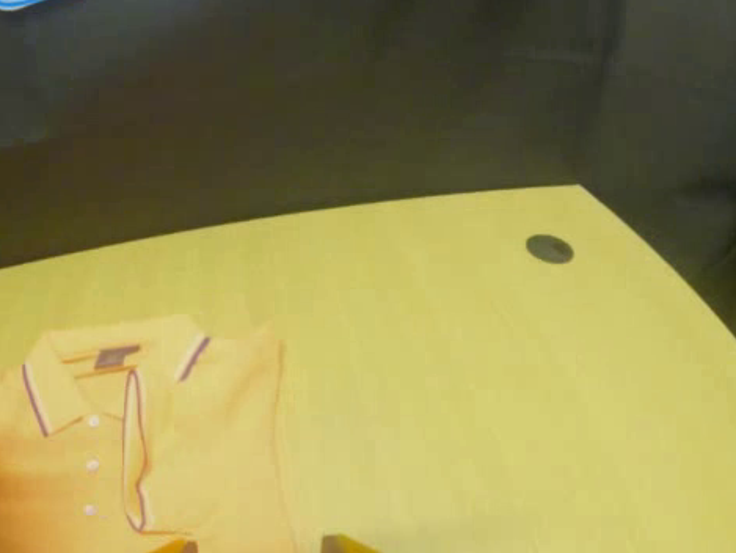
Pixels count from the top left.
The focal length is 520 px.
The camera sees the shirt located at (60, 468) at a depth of 298 mm.
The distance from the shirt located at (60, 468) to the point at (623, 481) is 423 mm.
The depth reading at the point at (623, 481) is 304 mm.
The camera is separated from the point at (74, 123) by 462 mm.
